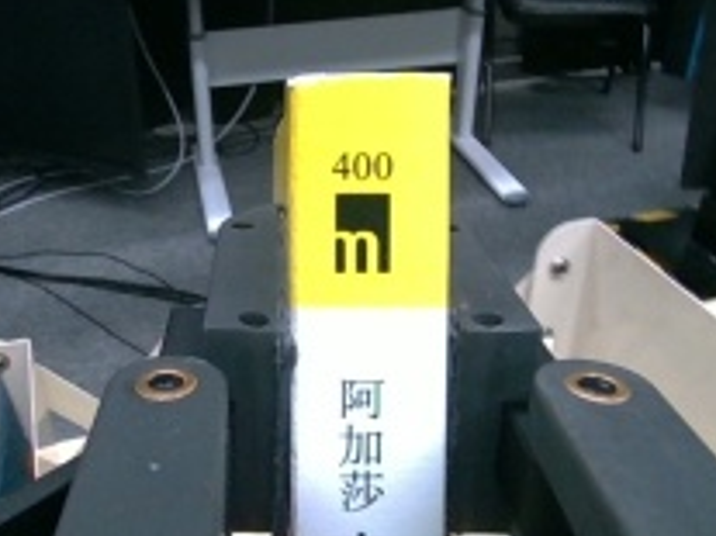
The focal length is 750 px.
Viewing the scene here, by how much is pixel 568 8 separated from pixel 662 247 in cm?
68.7

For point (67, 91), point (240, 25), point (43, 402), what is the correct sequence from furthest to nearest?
point (240, 25) > point (67, 91) > point (43, 402)

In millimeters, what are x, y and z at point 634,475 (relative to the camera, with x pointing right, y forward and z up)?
(23, 66, -17)

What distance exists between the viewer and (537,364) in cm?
8.4

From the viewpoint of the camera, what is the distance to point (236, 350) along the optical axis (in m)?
0.080

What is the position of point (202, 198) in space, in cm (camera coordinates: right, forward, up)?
(-40.1, 188.8, 17.7)

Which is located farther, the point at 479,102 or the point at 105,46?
the point at 479,102

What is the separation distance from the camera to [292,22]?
6.405 feet

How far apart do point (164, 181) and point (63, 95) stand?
0.360m

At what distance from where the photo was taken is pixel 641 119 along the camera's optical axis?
2137 mm

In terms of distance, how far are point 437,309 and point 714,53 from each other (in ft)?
5.440

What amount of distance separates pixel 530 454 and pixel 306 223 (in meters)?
0.032

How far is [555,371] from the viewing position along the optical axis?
79 mm

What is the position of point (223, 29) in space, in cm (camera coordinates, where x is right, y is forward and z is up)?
(-35.4, 191.0, 62.4)

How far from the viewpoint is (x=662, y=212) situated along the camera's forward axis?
1831 mm

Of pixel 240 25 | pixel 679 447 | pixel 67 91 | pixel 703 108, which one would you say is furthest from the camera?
pixel 240 25

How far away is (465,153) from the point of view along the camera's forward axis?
2.061m

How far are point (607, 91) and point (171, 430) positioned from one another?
2623mm

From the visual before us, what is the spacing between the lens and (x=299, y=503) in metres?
0.080

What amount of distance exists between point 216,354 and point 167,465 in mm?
19

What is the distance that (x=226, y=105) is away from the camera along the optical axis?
210.7 cm

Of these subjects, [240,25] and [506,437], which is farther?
[240,25]

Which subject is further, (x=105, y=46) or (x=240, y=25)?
(x=240, y=25)
